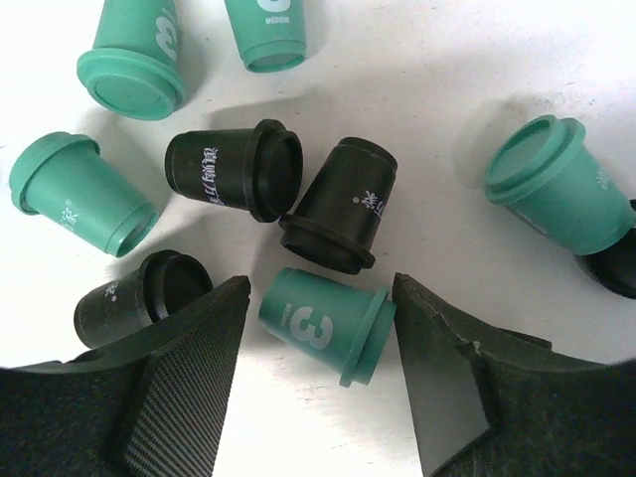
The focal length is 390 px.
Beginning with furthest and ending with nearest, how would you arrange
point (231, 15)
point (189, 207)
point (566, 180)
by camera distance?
point (189, 207) → point (231, 15) → point (566, 180)

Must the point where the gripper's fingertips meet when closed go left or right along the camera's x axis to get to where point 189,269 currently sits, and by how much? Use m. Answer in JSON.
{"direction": "left", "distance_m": 0.043}

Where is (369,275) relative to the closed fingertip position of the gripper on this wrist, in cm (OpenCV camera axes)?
(2.5, -0.4, 0.7)

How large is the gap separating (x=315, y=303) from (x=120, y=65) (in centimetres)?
10.4

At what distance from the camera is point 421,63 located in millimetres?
155

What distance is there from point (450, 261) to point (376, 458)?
0.276 feet

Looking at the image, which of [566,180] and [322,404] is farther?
[322,404]

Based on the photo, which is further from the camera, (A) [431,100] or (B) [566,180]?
(A) [431,100]

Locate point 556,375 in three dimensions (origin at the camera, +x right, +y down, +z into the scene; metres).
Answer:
(0.029, 0.017, 0.048)

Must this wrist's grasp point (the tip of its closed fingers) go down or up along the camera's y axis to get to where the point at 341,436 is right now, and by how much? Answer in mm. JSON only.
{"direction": "down", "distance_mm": 61}

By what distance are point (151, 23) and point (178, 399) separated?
0.129 m

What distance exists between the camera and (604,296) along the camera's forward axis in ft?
0.488

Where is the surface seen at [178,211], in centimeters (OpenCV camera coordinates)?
(-5.9, -1.2, 16.2)

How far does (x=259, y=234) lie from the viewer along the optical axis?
0.159 metres

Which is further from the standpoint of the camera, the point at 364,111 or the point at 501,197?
the point at 364,111

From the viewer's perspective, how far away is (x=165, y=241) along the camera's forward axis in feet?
0.533

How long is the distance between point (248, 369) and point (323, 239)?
69 mm

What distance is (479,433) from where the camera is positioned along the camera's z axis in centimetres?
7.2

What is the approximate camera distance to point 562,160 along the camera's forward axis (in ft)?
0.385

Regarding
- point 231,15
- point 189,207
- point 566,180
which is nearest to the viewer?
point 566,180

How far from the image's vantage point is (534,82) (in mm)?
152

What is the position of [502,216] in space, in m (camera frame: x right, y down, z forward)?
(0.071, -0.010, 0.152)

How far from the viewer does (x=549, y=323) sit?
0.494 ft

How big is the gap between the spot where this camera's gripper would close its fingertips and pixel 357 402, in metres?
0.052

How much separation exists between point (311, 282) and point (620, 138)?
13.1cm

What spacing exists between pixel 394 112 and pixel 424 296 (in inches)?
3.08

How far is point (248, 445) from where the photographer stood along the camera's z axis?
159mm
